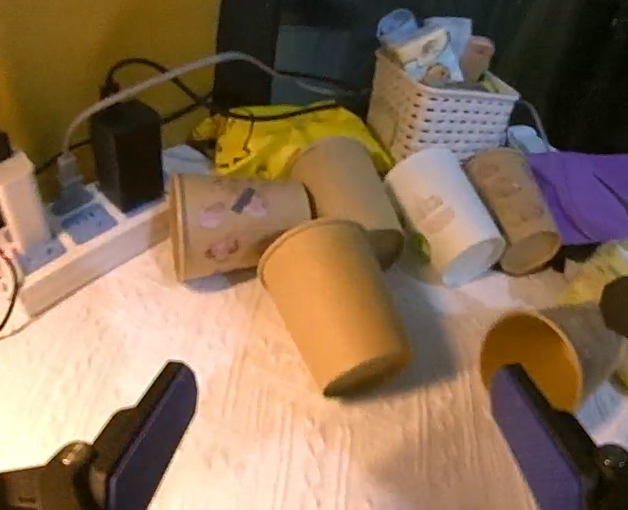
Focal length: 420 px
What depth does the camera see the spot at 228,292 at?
About 26.7 centimeters
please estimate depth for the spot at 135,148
About 24.7 centimeters
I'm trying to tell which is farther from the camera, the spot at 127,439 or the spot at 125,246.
The spot at 125,246
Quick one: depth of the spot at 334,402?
About 21.8 centimeters
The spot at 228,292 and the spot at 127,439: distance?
About 18.7 centimeters
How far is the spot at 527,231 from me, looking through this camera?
About 27.3 centimeters
